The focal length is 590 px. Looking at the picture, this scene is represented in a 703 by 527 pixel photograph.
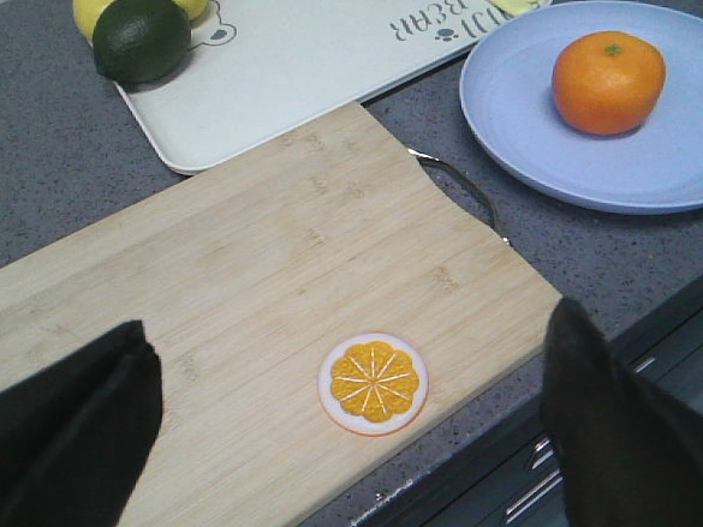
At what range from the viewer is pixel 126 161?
0.462 metres

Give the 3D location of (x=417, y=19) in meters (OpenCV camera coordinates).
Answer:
(0.060, -0.223, 0.531)

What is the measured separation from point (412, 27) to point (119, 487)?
508 mm

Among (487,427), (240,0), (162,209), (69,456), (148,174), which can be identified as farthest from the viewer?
(240,0)

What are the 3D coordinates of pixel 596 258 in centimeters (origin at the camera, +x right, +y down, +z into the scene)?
(15.4, -0.3, 37.0)

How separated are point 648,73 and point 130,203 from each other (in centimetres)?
37.1

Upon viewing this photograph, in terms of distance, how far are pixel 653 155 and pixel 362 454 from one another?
293 millimetres

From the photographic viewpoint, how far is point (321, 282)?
36.1 cm

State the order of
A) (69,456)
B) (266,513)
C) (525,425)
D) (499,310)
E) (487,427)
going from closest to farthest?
(69,456)
(266,513)
(487,427)
(499,310)
(525,425)

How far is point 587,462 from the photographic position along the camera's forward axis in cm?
9.1

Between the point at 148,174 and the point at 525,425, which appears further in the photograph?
the point at 148,174

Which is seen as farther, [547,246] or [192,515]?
[547,246]

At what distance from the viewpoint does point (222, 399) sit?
0.324 metres

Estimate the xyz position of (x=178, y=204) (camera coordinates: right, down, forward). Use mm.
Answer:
(-119, -41, 409)

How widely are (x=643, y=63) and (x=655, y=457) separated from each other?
0.381 m

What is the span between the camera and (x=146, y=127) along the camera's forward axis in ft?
1.528

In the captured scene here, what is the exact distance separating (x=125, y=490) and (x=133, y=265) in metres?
0.307

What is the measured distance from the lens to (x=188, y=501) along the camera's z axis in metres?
0.296

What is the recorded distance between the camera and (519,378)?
1.074ft

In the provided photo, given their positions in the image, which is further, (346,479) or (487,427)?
(487,427)

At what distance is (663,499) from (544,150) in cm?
38.1

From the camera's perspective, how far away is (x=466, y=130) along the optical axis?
17.64 inches

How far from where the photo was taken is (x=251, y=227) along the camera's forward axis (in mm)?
392
